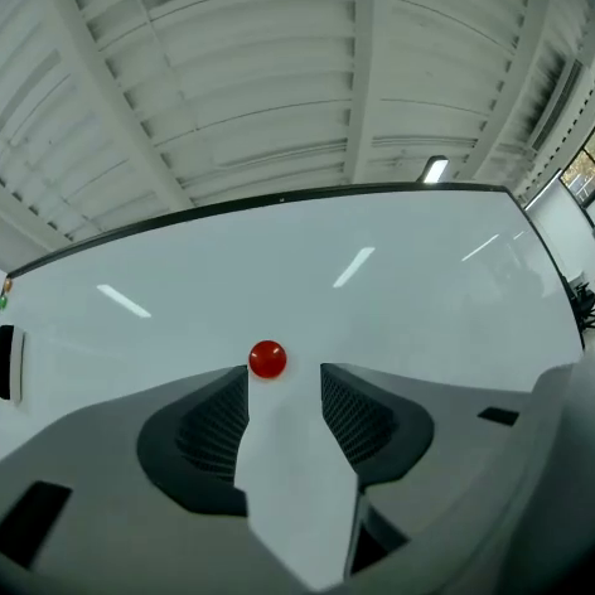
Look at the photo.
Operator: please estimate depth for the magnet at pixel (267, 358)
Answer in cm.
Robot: approximately 14.2 cm
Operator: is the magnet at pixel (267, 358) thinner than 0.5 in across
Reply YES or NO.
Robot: NO
